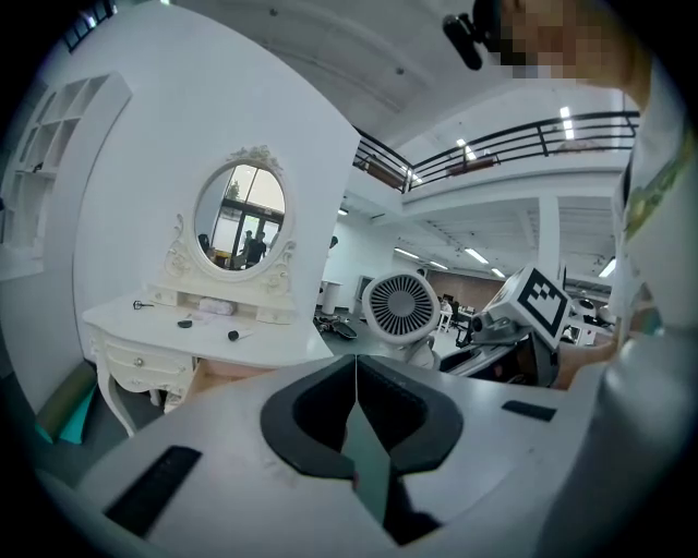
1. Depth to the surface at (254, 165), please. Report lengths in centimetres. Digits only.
69.4
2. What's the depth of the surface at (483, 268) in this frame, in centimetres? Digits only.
490.3
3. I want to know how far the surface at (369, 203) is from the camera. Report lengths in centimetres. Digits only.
295.0
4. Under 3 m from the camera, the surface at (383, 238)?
No
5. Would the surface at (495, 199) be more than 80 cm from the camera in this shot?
Yes
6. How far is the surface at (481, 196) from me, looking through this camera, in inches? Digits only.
71.0
